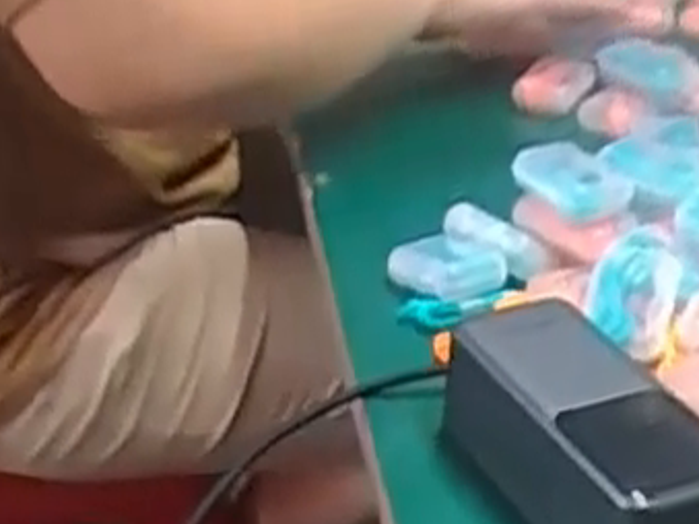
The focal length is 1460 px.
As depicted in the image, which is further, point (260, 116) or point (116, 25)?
point (260, 116)

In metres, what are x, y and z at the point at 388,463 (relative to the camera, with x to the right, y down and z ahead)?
(0.015, 0.079, 0.572)

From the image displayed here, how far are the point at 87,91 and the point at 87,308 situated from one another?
13.8cm

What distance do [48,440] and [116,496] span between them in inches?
4.96

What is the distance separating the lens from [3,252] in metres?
0.902

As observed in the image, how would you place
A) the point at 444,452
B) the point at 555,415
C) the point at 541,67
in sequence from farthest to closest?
the point at 541,67 > the point at 444,452 > the point at 555,415

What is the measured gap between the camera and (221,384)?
2.764ft

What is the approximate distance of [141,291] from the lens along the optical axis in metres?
0.914

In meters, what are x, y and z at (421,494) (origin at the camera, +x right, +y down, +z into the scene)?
(0.028, 0.090, 0.559)

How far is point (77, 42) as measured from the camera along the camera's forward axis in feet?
2.284

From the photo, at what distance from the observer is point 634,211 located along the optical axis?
0.650 m

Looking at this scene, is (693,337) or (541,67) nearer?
(693,337)

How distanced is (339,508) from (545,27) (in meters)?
0.369

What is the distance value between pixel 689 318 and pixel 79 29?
0.306 meters

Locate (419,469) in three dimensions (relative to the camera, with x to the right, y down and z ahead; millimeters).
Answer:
(27, 81, 569)

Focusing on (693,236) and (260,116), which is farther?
(260,116)

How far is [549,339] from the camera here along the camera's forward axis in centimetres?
54.8

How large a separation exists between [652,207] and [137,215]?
0.334 meters

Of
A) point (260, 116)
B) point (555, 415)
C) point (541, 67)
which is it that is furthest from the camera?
point (541, 67)

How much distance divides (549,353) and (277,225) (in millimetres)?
473

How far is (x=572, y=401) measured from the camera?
50.7 cm

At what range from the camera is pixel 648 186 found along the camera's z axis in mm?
648

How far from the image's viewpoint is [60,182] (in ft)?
2.764
